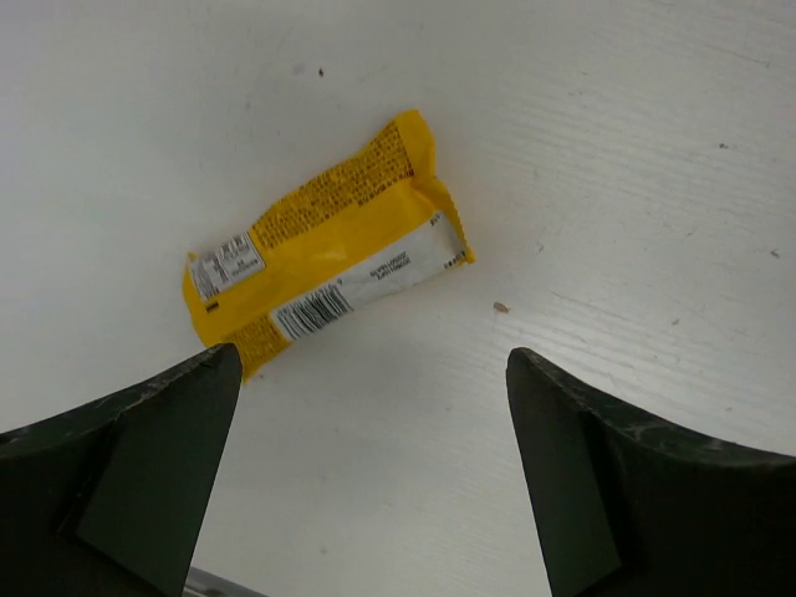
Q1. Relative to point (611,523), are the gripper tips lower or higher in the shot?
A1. Higher.

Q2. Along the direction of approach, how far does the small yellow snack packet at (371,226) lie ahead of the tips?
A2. Approximately 0.060 meters.

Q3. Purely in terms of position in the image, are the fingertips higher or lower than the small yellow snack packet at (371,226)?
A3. Lower.

